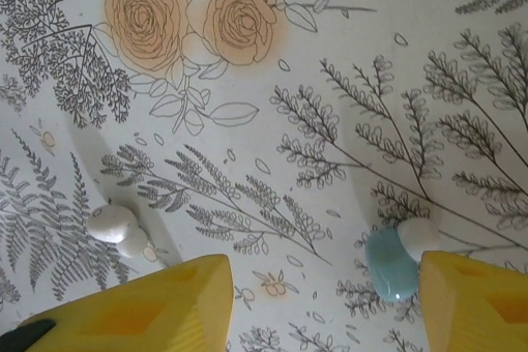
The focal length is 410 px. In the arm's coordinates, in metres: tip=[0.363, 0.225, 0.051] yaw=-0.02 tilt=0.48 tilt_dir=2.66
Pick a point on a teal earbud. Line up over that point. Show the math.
Teal earbud: pixel (391, 269)
Going straight down, the gripper lands at: (375, 206)
Error right in the image ≈ 0.009 m
Error up in the image ≈ -0.013 m
Image right, in the arm's axes = (cos(yaw), sin(yaw)) = (cos(-0.02), sin(-0.02)) = (1.000, -0.020)
Image up, in the arm's axes = (-sin(yaw), cos(yaw)) = (0.020, 1.000)
Move = error right × image right + error up × image up = 0.009 × (1.000, -0.020) + (-0.013) × (0.020, 1.000) = (0.009, -0.013) m
Goal = tip + move = (0.363, 0.225) + (0.009, -0.013) = (0.372, 0.212) m
Distance to move = √(0.009² + (-0.013)²) = 0.016 m
Lined up before the move (within 0.02 m)? 0.016 < 0.02, so yes
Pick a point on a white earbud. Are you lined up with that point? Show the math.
White earbud: pixel (115, 227)
Going straight down, the gripper lands at: (375, 206)
Error right in the image ≈ -0.108 m
Error up in the image ≈ -0.024 m
Image right, in the arm's axes = (cos(yaw), sin(yaw)) = (cos(-0.02), sin(-0.02)) = (1.000, -0.020)
Image up, in the arm's axes = (-sin(yaw), cos(yaw)) = (0.020, 1.000)
Move = error right × image right + error up × image up = -0.108 × (1.000, -0.020) + (-0.024) × (0.020, 1.000) = (-0.108, -0.022) m
Goal = tip + move = (0.363, 0.225) + (-0.108, -0.022) = (0.255, 0.203) m
Distance to move = √((-0.108)² + (-0.022)²) = 0.110 m
Lined up (within 0.02 m)? 0.110 ≥ 0.02, so no
